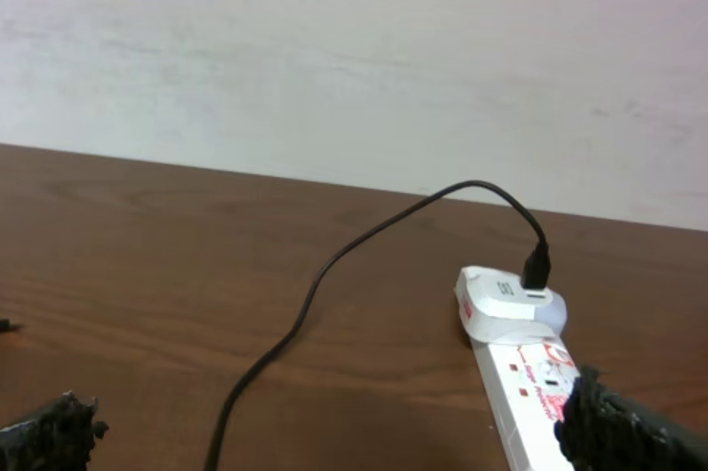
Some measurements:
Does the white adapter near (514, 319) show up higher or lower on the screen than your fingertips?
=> The white adapter near (514, 319) is higher in the image.
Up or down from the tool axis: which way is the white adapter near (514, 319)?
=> In the tool frame, pointing straight at the white adapter near (514, 319) requires the gripper to move down.
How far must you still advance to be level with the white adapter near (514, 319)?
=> Along where the gripper points, the separation between its tips and the white adapter is 8.2 inches.
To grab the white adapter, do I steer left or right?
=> From the hand's current position, the white adapter is to the right.
